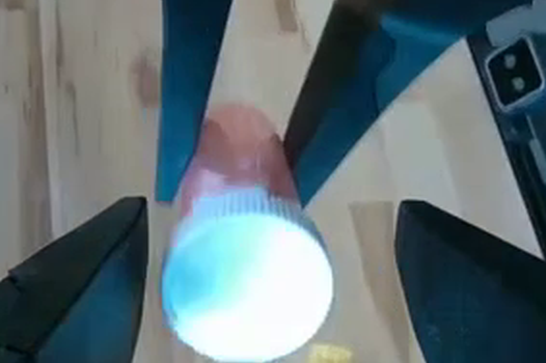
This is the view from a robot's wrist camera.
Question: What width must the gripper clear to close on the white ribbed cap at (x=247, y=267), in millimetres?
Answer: 28mm

